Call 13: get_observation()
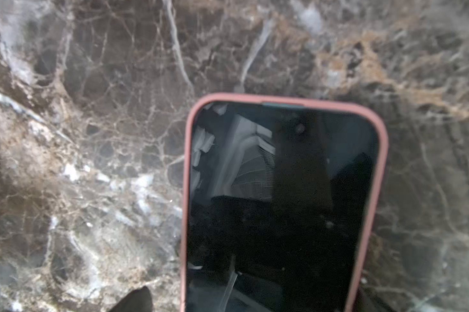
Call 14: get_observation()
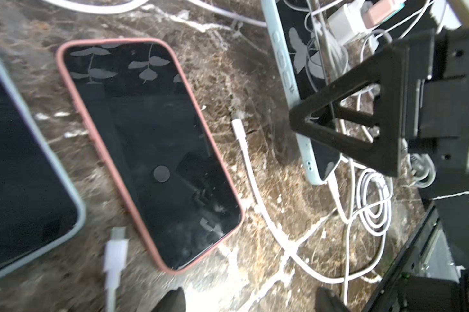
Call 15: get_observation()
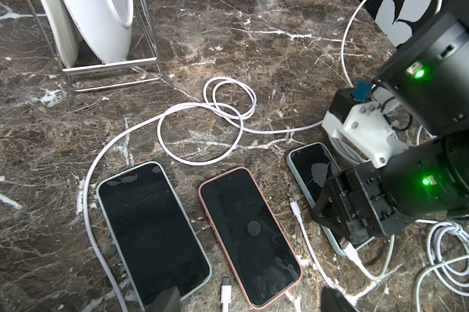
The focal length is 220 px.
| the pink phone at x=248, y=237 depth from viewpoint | 260 mm |
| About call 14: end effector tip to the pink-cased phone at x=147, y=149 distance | 109 mm |
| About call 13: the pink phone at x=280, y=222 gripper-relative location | Right by 13 mm, up by 31 mm, forward by 10 mm |
